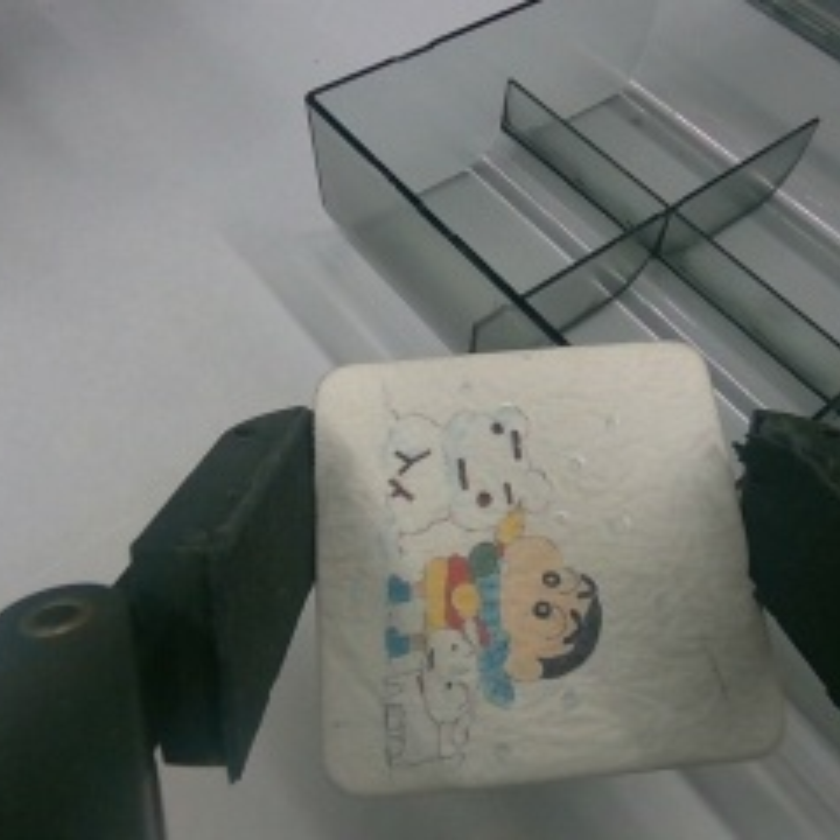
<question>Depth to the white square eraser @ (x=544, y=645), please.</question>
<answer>8.5cm</answer>
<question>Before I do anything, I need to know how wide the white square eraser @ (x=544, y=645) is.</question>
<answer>4.9cm</answer>
